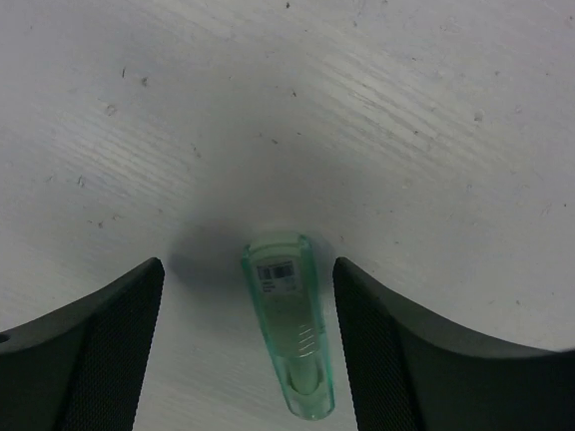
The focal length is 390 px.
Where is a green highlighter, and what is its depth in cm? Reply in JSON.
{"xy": [280, 267], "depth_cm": 13.9}
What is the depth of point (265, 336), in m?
0.153
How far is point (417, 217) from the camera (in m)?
0.147
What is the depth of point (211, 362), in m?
0.171
